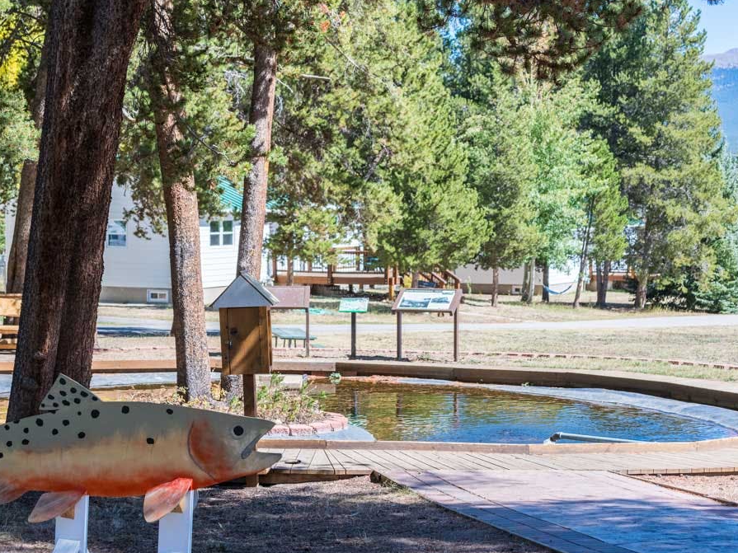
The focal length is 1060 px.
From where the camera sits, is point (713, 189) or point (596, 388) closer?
point (596, 388)

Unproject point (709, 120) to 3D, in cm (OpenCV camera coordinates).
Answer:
(1344, -615, 4187)

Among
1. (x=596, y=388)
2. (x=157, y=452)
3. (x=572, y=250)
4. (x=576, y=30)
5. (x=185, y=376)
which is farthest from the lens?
(x=572, y=250)

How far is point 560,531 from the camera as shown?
6.89 metres

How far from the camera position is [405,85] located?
3067cm

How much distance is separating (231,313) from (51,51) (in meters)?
2.74

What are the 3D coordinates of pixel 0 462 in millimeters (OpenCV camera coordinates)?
(-2025, 1024, 5774)

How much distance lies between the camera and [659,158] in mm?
43250

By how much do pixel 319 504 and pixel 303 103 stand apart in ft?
57.6

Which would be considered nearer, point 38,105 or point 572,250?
point 38,105

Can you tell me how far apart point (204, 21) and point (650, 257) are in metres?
33.0

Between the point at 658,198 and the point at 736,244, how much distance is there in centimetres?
389

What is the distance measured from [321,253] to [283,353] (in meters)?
10.5

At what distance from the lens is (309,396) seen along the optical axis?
14420mm

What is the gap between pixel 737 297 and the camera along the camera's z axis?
138 ft

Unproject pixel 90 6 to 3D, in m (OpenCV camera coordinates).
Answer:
(-2.07, -2.00, 7.82)

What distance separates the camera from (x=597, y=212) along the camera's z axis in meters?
41.2

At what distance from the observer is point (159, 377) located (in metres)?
16.6

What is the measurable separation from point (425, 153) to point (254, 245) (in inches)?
639

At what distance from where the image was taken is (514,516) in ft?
24.1

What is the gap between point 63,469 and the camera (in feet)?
18.9

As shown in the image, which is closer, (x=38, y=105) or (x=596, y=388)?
(x=596, y=388)

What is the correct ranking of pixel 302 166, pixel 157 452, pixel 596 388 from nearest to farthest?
pixel 157 452 → pixel 596 388 → pixel 302 166
